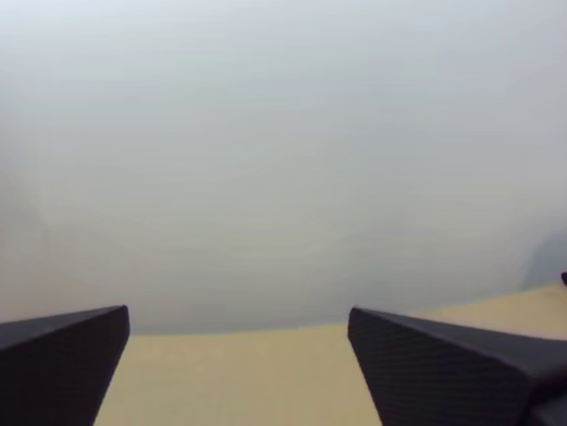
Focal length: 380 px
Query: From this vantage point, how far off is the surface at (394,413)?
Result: 83 millimeters
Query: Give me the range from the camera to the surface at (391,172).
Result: 732 millimeters
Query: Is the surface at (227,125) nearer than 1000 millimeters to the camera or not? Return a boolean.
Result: true
